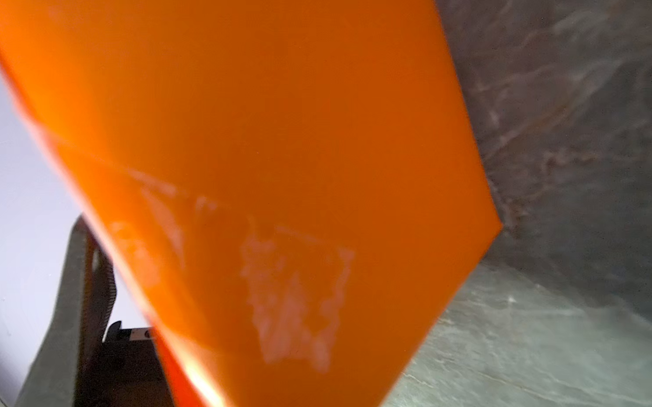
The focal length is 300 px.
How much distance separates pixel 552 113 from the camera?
0.07 meters

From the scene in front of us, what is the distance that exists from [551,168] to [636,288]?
31 mm

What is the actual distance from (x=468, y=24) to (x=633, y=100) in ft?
0.11

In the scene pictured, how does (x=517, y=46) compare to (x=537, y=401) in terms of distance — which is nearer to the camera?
(x=517, y=46)

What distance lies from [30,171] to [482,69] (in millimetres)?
740

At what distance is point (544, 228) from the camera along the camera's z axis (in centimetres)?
7.6

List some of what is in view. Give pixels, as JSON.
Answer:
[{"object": "paper", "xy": [259, 117]}]

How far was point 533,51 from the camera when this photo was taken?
0.06 metres

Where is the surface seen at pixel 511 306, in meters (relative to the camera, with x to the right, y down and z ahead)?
(0.058, 0.030, 0.093)

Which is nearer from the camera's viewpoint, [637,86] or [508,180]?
[637,86]

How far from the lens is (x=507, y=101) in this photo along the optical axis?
70mm

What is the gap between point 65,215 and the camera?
0.56 m

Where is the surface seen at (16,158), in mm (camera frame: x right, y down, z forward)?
(-557, -76, 522)

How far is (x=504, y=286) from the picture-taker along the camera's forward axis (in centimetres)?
9.2

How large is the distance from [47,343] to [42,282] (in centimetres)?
61.2

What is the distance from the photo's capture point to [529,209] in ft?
0.25

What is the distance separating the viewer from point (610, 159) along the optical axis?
0.200ft

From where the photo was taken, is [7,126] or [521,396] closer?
[521,396]
